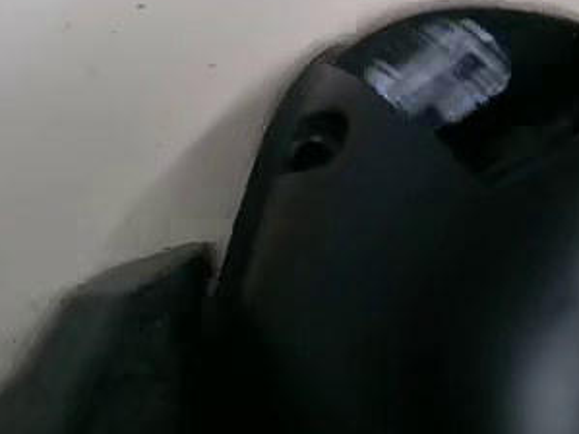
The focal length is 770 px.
Depth check: which is nearer the camera, point (x=552, y=24) or point (x=105, y=398)?
Answer: point (x=105, y=398)
Quick one: depth of point (x=541, y=239)? In mm, please.
Answer: 78
how far between point (x=572, y=427) and point (x=562, y=144)
In mm, please.
Answer: 31
what is distance of point (x=285, y=212) to the camera
In mm, please.
Answer: 89
Estimate the distance that separates point (x=285, y=212) and point (x=84, y=305). In mm, please.
Answer: 24
